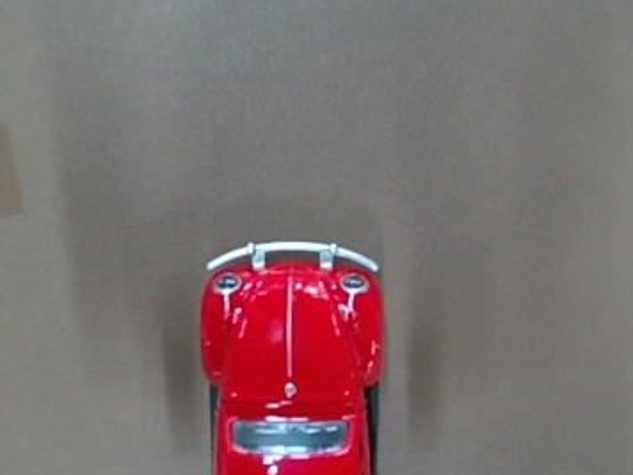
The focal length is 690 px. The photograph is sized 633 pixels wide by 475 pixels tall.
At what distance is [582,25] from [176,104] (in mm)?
104

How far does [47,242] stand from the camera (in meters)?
0.18

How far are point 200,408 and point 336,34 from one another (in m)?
0.10

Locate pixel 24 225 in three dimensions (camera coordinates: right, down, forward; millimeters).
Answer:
(-77, -3, 182)

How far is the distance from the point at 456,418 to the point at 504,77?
3.54 inches

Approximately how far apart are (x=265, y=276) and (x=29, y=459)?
0.09 m

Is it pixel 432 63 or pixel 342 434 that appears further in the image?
pixel 432 63

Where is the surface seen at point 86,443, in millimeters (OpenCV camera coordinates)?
(-63, 57, 184)

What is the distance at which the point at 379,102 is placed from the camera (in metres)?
0.18

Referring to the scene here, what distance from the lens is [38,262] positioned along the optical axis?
0.18 meters

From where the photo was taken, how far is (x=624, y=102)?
179mm

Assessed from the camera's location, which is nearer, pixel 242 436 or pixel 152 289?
pixel 242 436

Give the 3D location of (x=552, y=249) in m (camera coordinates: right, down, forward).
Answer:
(0.062, 0.004, 0.181)

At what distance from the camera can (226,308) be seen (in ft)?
0.51

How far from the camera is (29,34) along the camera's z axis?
179 millimetres

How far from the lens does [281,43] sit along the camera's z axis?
179mm

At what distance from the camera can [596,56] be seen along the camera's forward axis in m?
0.18

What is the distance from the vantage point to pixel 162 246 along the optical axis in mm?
181

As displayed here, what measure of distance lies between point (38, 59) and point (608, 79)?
0.476ft

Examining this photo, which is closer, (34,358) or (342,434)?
(342,434)

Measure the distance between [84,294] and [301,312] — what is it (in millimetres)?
66
